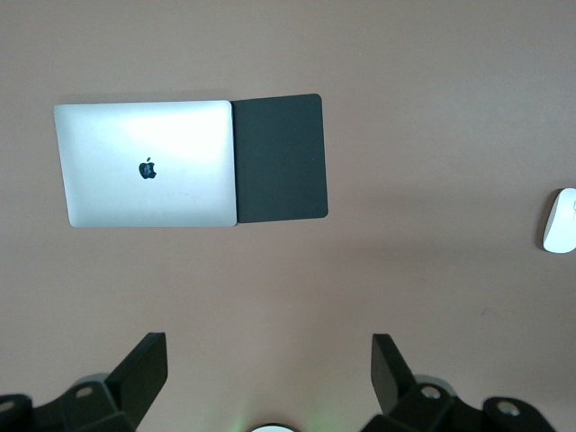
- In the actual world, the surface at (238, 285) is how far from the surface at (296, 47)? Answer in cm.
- That's roughly 42.1 centimeters.
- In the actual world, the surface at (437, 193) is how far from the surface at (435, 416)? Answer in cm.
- That's roughly 55.9 centimeters.
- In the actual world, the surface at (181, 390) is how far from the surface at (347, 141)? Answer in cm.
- That's roughly 57.3 centimeters.
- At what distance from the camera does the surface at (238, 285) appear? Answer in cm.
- The surface at (238, 285) sits about 64.2 centimeters away.
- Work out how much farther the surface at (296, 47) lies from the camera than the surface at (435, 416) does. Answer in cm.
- 46.6 centimeters more distance.
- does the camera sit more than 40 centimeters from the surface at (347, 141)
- Yes.
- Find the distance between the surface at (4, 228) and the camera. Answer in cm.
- Somewhere near 63.2 centimeters.
